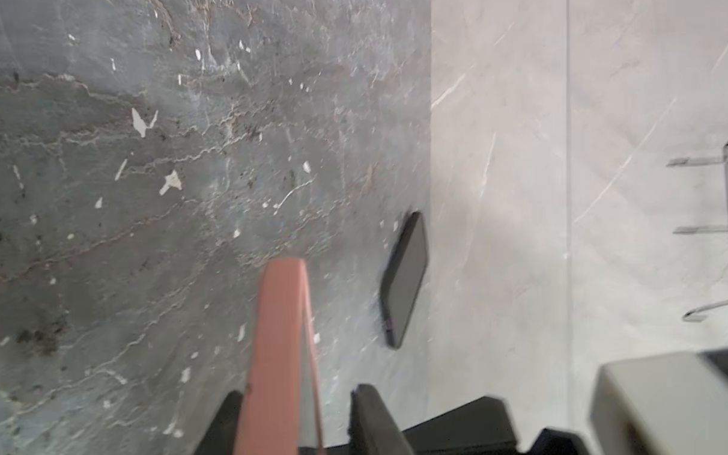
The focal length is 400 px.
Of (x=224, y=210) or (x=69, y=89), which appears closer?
(x=69, y=89)

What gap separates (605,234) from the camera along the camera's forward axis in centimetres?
60.6

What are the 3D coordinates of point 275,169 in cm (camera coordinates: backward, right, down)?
(-21.3, -4.9, -3.0)

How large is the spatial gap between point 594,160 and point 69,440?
0.65m

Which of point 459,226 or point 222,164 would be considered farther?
point 459,226

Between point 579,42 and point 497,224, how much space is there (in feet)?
0.86

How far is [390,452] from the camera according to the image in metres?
0.08

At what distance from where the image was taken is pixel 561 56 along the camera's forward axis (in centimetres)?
60.7

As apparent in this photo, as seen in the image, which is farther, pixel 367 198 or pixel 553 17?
pixel 553 17

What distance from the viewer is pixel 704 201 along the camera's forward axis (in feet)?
1.86

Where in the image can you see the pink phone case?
(274,374)

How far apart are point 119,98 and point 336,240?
0.627ft

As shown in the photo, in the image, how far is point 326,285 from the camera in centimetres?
28.1

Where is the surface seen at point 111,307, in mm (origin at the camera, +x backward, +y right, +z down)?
(-124, -83, 25)

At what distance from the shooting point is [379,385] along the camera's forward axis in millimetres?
400

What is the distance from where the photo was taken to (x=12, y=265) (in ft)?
0.31

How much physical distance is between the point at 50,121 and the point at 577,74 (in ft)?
2.14

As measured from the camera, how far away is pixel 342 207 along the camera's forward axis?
303mm
